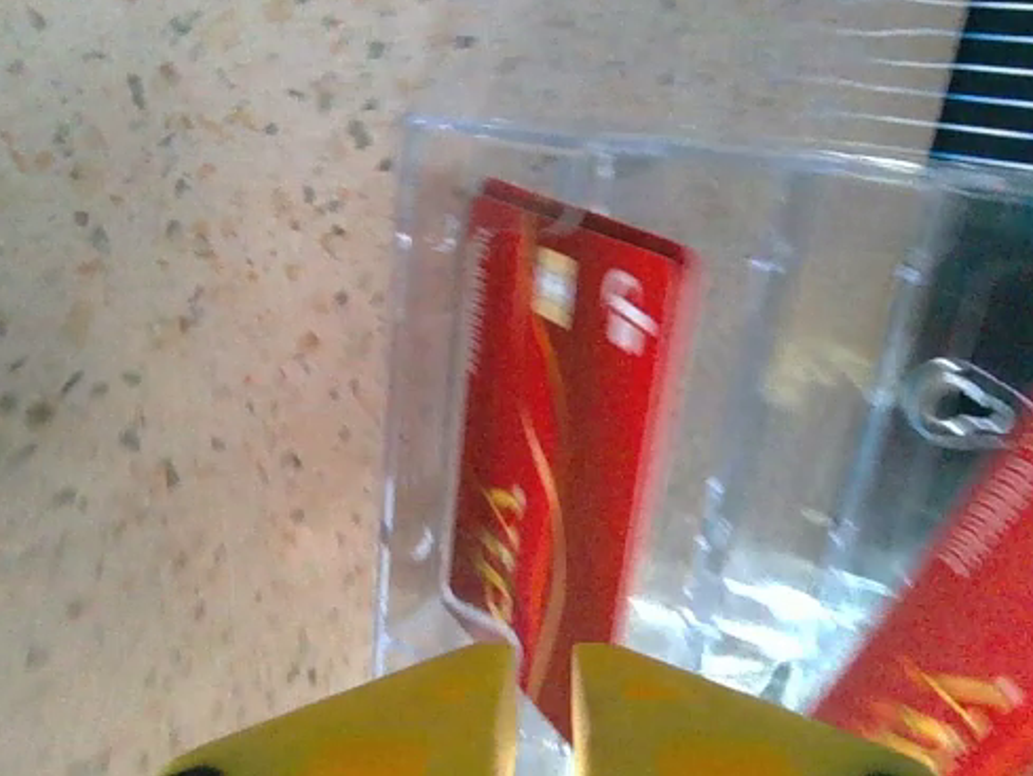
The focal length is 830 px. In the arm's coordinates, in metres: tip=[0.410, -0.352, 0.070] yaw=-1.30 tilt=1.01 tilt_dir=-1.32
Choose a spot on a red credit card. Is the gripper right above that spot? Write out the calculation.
Red credit card: pixel (577, 297)
Where the gripper would land: (213, 514)
Gap right in the picture ≈ 0.044 m
Gap up in the picture ≈ 0.027 m
Picture right, in the arm's axes = (cos(yaw), sin(yaw)) = (cos(-1.30), sin(-1.30)) = (0.267, -0.964)
Picture up, in the arm's axes = (-sin(yaw), cos(yaw)) = (0.964, 0.267)
Move = gap right × picture right + gap up × picture up = 0.044 × (0.267, -0.964) + 0.027 × (0.964, 0.267) = (0.038, -0.035) m
Target = tip + move = (0.410, -0.352) + (0.038, -0.035) = (0.448, -0.387) m
Length of the move = √(0.038² + (-0.035)²) = 0.052 m
Lined up (within 0.02 m)? 0.052 ≥ 0.02, so no
